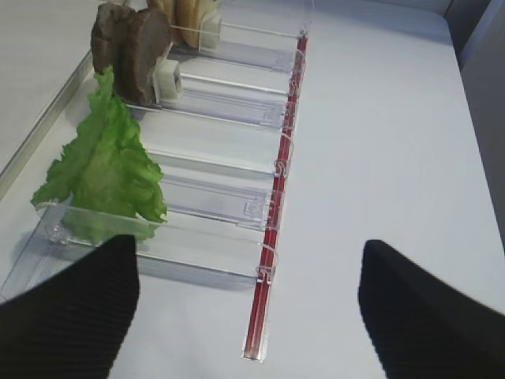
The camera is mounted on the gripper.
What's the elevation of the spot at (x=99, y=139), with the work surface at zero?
7.3 cm.
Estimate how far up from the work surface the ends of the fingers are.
17.5 cm.
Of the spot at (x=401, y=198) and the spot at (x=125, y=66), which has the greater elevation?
The spot at (x=125, y=66).
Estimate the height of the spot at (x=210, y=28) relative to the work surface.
3.6 cm.
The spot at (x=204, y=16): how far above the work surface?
4.9 cm.
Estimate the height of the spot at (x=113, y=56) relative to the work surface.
7.3 cm.
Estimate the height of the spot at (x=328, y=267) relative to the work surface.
0.0 cm.
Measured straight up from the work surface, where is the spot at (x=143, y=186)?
6.1 cm.
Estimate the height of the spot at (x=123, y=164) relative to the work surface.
6.9 cm.
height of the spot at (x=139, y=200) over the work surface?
4.7 cm.
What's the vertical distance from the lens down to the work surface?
28.8 cm.
